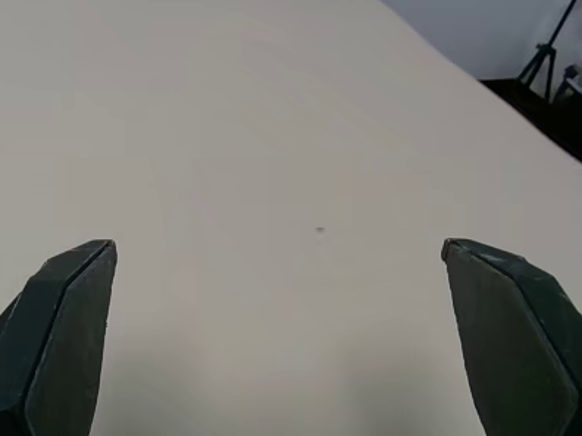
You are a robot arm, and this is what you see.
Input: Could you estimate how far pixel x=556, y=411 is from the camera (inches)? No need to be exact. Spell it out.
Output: three inches
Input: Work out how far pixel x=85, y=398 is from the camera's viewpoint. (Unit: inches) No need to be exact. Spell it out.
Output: four inches
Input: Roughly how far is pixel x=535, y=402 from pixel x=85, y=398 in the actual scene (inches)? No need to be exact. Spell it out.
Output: three inches
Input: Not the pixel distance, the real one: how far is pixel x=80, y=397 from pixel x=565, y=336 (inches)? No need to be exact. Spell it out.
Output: three inches
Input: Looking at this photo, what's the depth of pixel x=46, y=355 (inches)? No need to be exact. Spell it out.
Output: three inches
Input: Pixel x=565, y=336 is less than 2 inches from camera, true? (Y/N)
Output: N
